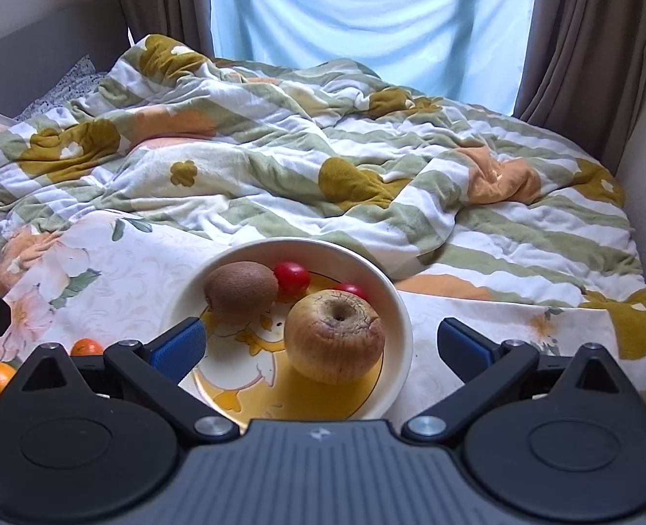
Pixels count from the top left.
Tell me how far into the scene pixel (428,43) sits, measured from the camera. Somewhere near 1153 millimeters.
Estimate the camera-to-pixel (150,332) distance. Roughly 303 millimeters.
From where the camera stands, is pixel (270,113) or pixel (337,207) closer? Should be pixel (337,207).
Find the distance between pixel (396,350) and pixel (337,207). I get 452 millimeters.
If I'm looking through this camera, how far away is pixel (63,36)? Roughly 929 millimeters.
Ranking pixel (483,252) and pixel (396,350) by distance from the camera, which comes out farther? Pixel (483,252) is deeper.
